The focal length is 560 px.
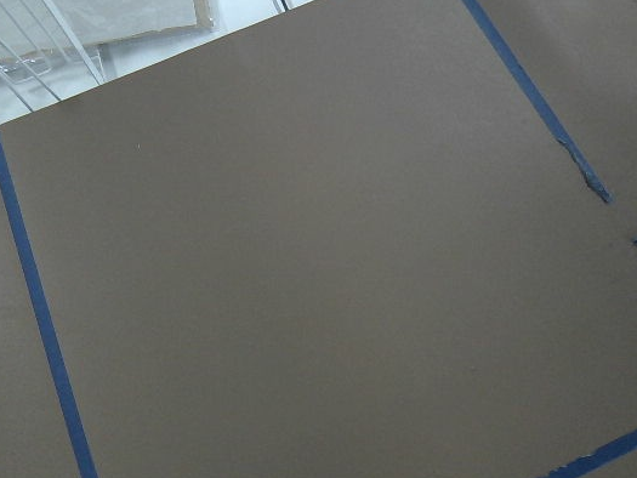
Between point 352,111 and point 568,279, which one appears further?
point 352,111

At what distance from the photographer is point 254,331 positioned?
0.393 meters

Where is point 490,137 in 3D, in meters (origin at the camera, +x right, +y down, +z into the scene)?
(0.131, -0.077, 0.436)

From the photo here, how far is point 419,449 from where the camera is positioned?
1.201ft

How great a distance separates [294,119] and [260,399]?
0.704 ft

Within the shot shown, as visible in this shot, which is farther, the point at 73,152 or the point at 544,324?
the point at 73,152

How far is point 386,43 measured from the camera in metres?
0.466

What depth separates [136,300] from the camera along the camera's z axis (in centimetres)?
40.2

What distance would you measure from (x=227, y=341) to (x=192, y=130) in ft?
0.559

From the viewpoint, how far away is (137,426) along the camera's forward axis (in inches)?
14.73

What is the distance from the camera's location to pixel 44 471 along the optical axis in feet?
1.199

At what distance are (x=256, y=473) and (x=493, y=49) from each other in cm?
36.8

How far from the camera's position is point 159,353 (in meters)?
0.389

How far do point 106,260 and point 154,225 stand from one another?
44 millimetres

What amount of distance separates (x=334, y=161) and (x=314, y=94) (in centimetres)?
6.2

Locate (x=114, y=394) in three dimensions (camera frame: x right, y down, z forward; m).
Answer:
(-0.140, 0.107, 0.381)

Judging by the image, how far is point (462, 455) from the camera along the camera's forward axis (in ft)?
1.196

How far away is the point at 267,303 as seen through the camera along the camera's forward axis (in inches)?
15.71

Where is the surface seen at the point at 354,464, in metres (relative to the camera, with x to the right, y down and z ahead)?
(0.023, 0.145, 0.364)

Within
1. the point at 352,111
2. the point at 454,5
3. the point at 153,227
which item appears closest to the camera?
the point at 153,227

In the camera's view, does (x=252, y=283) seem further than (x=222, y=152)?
No

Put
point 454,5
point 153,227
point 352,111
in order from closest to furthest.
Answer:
1. point 153,227
2. point 352,111
3. point 454,5

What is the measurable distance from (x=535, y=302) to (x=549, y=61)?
19.8cm
